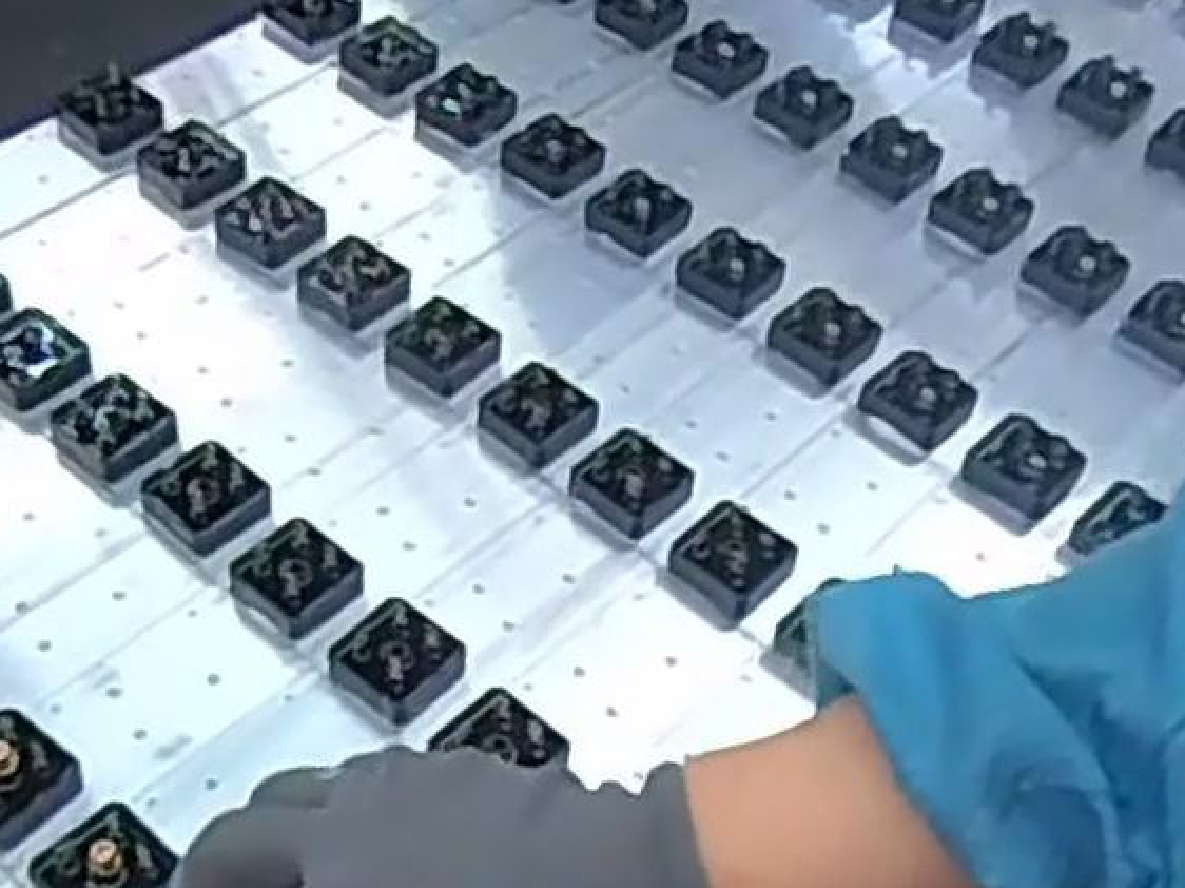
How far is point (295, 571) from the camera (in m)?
0.57
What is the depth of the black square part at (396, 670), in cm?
56.0
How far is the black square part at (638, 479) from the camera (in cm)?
61.5
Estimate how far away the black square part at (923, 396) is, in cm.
65.2
